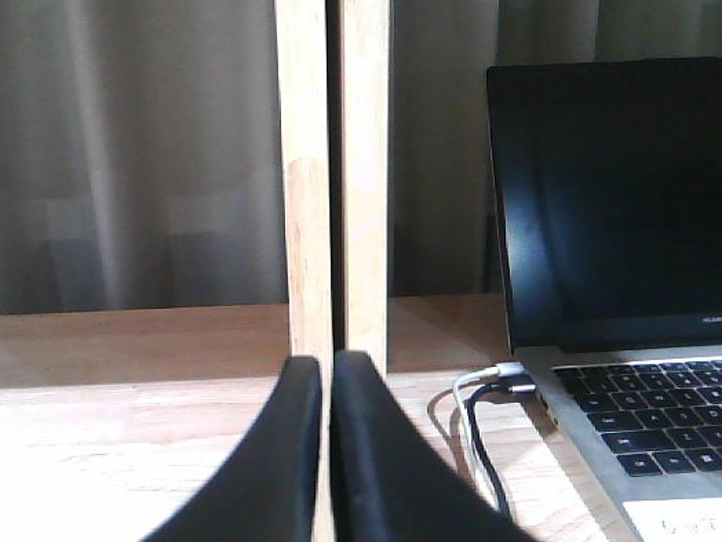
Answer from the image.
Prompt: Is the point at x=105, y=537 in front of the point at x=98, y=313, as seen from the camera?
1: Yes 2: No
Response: 1: Yes

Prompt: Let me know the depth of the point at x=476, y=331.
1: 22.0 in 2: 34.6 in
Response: 1: 22.0 in

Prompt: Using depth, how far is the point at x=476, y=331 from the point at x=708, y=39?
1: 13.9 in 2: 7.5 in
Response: 1: 13.9 in

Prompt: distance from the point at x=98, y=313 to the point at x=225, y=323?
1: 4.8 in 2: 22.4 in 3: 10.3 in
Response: 1: 4.8 in

